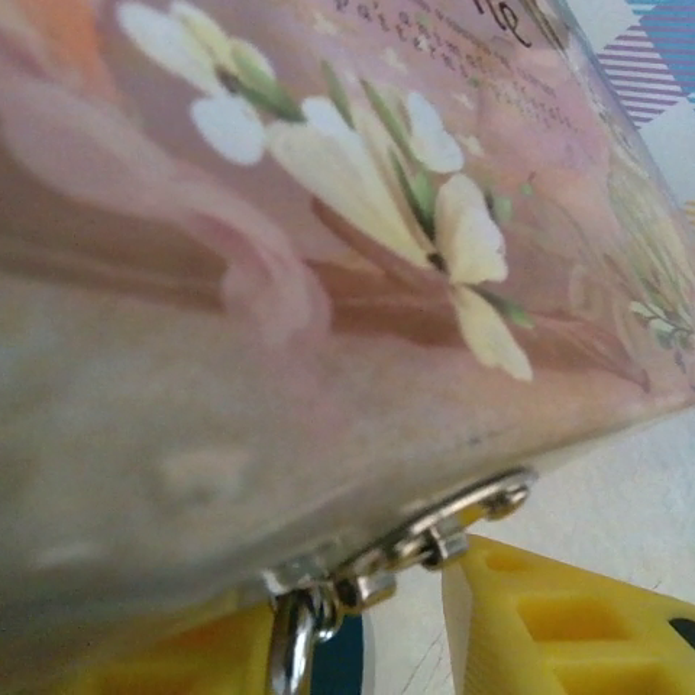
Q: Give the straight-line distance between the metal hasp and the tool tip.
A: 2.8 cm in a straight line.
